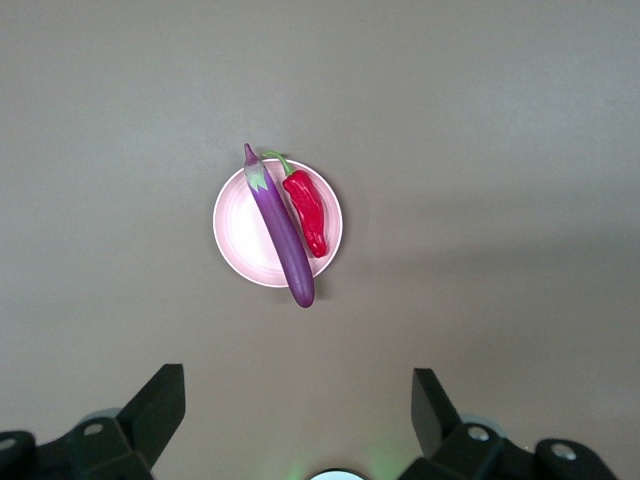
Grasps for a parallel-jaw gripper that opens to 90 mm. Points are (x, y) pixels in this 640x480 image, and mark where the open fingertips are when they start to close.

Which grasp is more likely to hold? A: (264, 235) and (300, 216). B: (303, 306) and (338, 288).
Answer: A

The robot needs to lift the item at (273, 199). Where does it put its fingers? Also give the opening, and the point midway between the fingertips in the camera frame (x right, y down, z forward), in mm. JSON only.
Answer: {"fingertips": [[264, 231], [300, 218]], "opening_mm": 58, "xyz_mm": [-62, -29, 585]}

